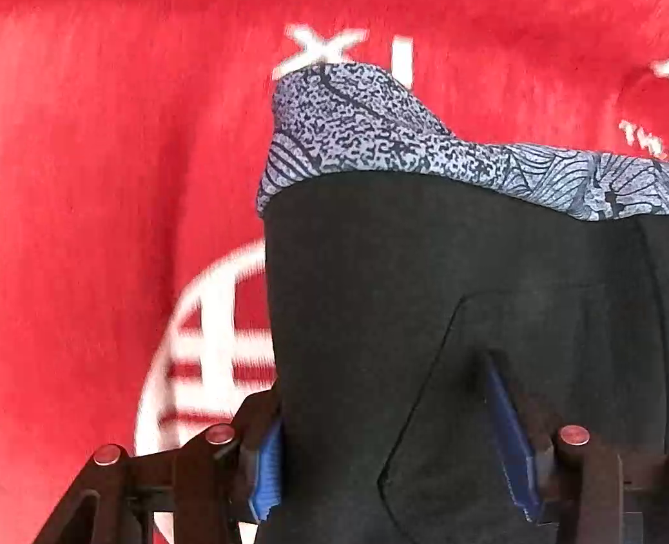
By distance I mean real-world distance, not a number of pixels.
How long would a straight line from the point at (216, 316) to the point at (182, 90) be?
0.154m
How far back from the lens is the point at (119, 14)?
0.221m
the depth at the red blanket at (137, 9)?
0.227m
